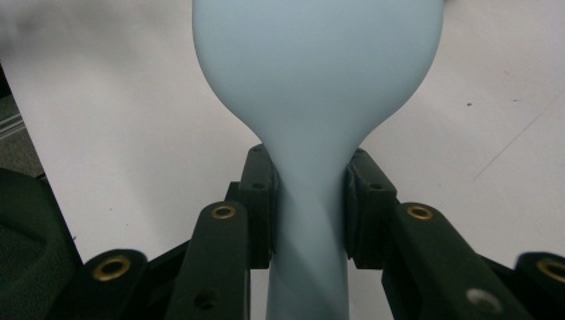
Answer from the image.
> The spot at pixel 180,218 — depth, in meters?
The depth is 0.174 m.
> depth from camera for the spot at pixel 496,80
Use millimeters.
That's 220 mm.
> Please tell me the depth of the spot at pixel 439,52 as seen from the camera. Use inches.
About 9.4 in from the camera.
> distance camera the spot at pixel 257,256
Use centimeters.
Roughly 7.5 cm from the viewpoint.
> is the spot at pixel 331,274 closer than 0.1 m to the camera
yep
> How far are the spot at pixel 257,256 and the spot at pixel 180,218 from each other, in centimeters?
About 11.3 cm.
